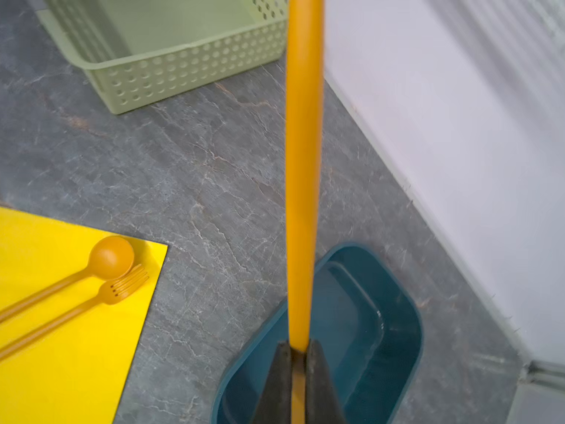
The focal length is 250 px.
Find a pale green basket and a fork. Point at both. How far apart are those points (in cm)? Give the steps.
Pale green basket: pixel (186, 48), depth ≈ 27.2 cm
Fork: pixel (117, 289), depth ≈ 25.7 cm
Offset across the image ≈ 25.0 cm
Depth offset = 27.2 − 25.7 = 1.5 cm
Distance = √(offset across the image² + depth offset²) = √(25.0² + 1.5²) = 25.0 cm
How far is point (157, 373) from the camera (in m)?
0.254
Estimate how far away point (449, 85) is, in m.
0.358
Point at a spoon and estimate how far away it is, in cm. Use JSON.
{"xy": [110, 264], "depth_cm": 24.8}
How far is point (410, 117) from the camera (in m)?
0.418
